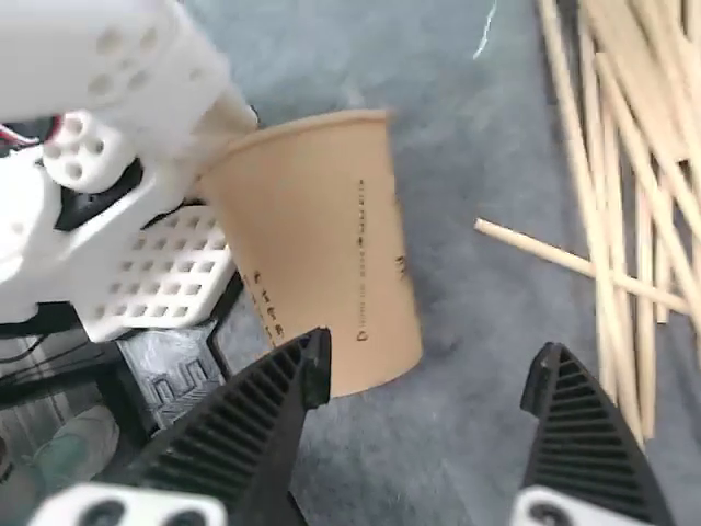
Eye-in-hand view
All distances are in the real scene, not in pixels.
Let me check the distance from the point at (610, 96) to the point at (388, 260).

approximately 12cm

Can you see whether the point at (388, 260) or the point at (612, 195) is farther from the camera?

the point at (612, 195)

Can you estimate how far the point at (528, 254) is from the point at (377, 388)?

approximately 9cm

